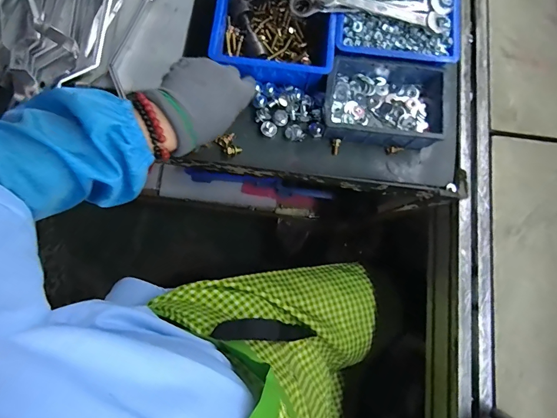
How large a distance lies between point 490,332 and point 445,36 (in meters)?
0.35

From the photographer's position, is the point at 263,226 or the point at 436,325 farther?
the point at 263,226

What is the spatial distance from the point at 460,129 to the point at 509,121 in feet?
0.23

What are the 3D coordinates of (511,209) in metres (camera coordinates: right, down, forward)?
(0.296, -0.002, 0.492)

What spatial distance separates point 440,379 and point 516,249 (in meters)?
0.19

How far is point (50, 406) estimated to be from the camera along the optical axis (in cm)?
16.3

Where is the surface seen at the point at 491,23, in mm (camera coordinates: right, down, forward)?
(306, -269, 533)

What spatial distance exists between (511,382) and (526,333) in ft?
0.20

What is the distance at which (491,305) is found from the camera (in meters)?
0.47

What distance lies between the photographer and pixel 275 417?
0.849 feet

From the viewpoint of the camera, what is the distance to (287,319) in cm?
54.1

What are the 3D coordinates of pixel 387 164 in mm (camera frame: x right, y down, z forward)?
(137, -59, 475)

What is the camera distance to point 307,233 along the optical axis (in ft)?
3.44

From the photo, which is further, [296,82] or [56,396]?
[296,82]

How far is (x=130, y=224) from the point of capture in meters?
1.17

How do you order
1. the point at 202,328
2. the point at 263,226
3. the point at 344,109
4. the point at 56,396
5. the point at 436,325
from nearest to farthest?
the point at 56,396, the point at 202,328, the point at 344,109, the point at 436,325, the point at 263,226

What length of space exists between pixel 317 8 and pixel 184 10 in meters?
0.19

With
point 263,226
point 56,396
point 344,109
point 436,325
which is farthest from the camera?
point 263,226

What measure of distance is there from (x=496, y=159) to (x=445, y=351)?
25.5cm

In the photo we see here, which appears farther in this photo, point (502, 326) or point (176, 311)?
point (502, 326)

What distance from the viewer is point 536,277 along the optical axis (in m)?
0.47

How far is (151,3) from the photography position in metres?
0.48

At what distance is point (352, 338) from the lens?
1.913ft
